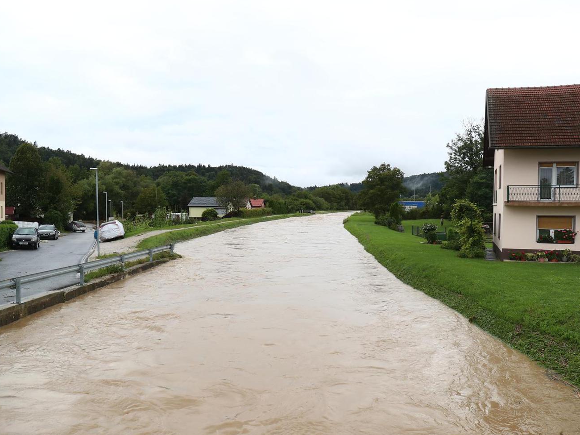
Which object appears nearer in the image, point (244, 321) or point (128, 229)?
point (244, 321)

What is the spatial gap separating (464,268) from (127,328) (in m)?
12.2

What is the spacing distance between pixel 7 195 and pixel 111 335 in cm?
5438

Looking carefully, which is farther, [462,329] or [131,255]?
[131,255]

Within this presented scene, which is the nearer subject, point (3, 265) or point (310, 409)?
point (310, 409)

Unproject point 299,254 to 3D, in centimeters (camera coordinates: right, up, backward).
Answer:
(55, -218, -2745)

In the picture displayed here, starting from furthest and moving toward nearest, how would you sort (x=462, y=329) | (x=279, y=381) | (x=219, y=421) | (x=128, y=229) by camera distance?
(x=128, y=229), (x=462, y=329), (x=279, y=381), (x=219, y=421)

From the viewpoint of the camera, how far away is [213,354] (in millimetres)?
8991

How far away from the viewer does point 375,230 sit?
44660 millimetres

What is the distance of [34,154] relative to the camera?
5784 cm

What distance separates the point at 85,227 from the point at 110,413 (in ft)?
200

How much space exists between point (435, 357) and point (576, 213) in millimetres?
15418

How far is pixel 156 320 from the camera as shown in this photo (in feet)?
38.0

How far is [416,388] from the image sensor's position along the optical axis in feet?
24.3

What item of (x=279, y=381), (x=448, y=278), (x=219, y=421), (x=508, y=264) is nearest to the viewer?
(x=219, y=421)

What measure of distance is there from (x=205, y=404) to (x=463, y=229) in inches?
725

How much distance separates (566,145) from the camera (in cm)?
1956

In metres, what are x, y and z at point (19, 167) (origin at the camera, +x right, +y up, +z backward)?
(-32.25, 5.94, -56.01)

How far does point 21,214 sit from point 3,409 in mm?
58519

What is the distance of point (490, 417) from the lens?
6.45 m

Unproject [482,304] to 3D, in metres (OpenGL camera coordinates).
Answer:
(5.06, -2.30, -12.09)

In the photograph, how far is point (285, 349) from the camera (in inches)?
368

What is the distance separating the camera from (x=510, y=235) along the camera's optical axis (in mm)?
20941
